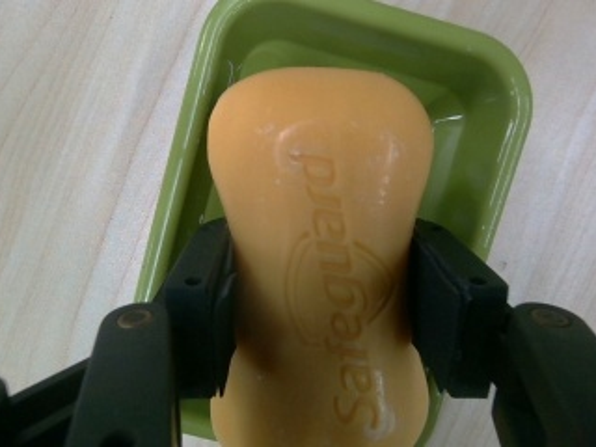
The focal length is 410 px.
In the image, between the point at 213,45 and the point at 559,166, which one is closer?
the point at 213,45

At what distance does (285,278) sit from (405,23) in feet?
0.27

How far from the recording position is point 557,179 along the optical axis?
0.496 feet

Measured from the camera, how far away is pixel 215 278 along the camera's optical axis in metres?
0.08

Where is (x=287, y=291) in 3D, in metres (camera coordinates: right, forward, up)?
(-0.002, 0.082, -0.014)

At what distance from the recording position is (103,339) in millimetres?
62

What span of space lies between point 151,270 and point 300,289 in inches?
1.93

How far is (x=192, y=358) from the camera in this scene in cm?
7.2

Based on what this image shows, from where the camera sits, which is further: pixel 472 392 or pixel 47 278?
pixel 47 278

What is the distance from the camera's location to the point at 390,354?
0.09 metres

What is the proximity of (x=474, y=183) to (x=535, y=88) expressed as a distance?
5.8 cm

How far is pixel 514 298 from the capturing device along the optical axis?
0.506ft

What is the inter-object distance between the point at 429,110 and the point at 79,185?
0.12m

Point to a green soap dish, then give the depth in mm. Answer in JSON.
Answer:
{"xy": [483, 103], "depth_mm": 120}

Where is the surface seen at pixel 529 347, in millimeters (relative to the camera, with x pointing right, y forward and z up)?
(36, 64, -19)

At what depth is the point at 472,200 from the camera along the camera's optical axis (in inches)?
4.64

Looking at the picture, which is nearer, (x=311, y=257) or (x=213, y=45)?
(x=311, y=257)

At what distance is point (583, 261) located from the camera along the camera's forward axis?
15.5cm
